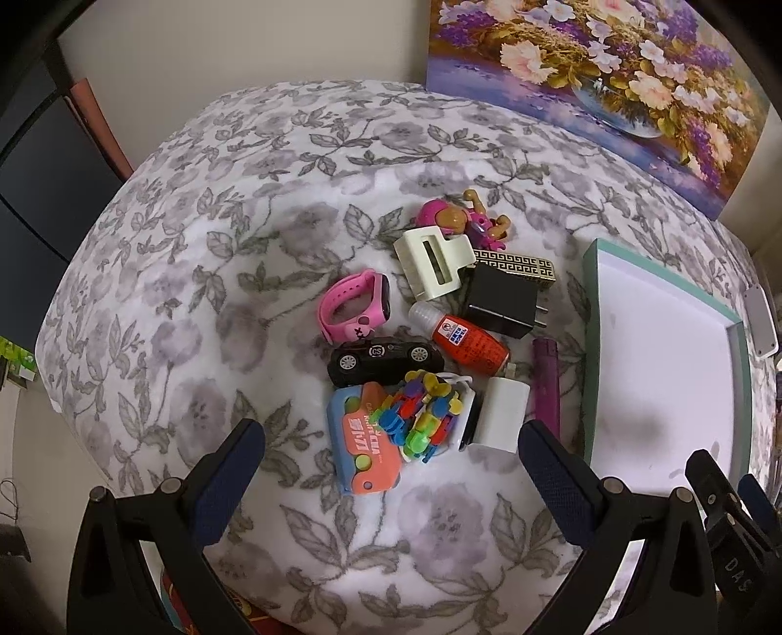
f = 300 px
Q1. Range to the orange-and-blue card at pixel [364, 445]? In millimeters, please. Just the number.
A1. 175

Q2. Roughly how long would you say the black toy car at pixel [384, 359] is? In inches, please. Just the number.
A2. 2.8

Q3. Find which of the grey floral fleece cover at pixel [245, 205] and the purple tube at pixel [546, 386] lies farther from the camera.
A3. grey floral fleece cover

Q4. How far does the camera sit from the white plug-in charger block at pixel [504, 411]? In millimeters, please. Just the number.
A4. 161

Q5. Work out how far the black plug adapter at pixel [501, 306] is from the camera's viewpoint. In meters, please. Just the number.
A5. 0.198

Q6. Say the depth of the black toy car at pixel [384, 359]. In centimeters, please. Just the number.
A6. 18.3

